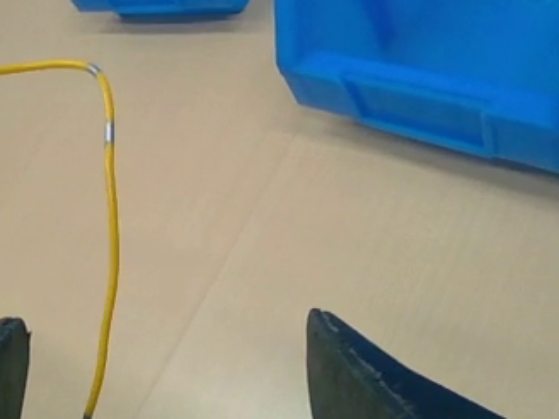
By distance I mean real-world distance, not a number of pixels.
<question>How far would I have to move to get from the spot at x=172, y=327 to the spot at x=16, y=94 in a straight line? Tell me briefly.</question>
<answer>It's about 298 mm.</answer>
<question>So which is further, the spot at x=178, y=5 or the spot at x=358, y=34? Tell me briefly.</question>
<answer>I think the spot at x=178, y=5.</answer>
<question>How far apart are the spot at x=256, y=120 and the spot at x=266, y=14 in real space, point to point? Tell me briefly.</question>
<answer>That's roughly 94 mm.</answer>
<question>I'm checking: the spot at x=256, y=120 further than 200 mm from the camera?</question>
<answer>yep</answer>
<question>Which sits closer to the camera, the spot at x=16, y=94 or the spot at x=172, y=327, in this frame? Tell me briefly.</question>
<answer>It looks like the spot at x=172, y=327 is nearer.</answer>
<question>How far does the camera sit from the spot at x=266, y=14? Tell me briefly.</question>
<answer>Maybe 467 mm.</answer>
<question>need distance the spot at x=178, y=5 to the spot at x=358, y=34
Tell me briefly.</question>
<answer>It's about 155 mm.</answer>
<question>Need depth of the spot at x=442, y=218 from the camera. Tell me briefly.</question>
<answer>Around 329 mm.</answer>
